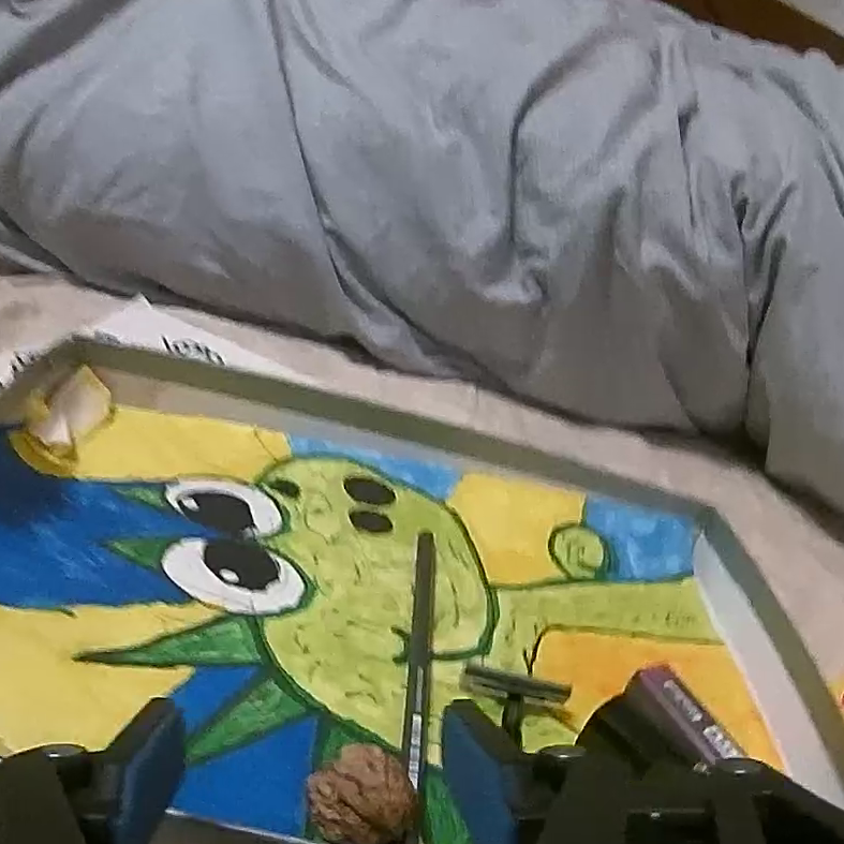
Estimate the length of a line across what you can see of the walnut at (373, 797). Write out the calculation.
Real span ≈ 2.9 cm
Opposite edges: (307, 797), (414, 797)
Apparent span = 414 - 307 = 107 px
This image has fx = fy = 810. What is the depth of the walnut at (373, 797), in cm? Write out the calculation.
Depth = focal length × real span / apparent span = 810 × 2.9 / 107 = 22.0 cm
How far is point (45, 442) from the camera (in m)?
0.340
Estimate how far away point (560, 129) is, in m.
0.473
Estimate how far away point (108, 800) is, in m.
0.097
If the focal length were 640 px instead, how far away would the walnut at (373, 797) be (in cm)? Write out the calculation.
Depth = focal length × real span / apparent span = 640 × 2.9 / 107 = 17.3 cm
